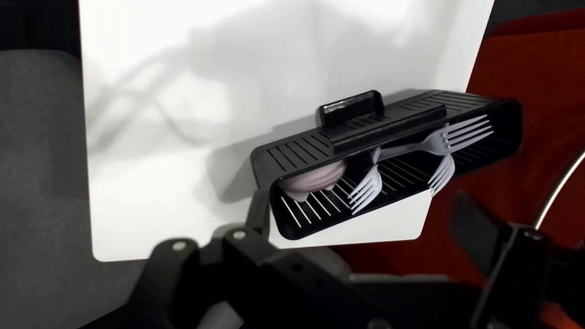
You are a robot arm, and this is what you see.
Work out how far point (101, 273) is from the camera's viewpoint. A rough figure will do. 62 centimeters
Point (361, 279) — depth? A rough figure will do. 10 centimeters
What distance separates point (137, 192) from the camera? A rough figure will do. 36 centimeters
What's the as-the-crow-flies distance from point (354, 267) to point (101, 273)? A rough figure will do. 53 centimeters
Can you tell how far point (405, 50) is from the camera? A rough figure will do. 40 centimeters
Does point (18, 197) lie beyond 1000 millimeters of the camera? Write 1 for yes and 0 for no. 0
